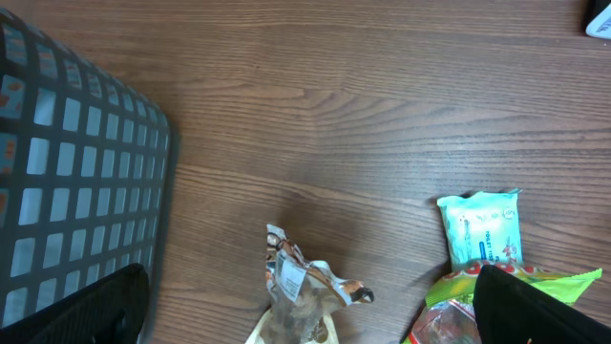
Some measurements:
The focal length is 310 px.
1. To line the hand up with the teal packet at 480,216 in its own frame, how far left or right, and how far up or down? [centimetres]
18.3 centimetres right / 11.2 centimetres down
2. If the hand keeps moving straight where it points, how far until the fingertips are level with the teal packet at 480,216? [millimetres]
201 millimetres
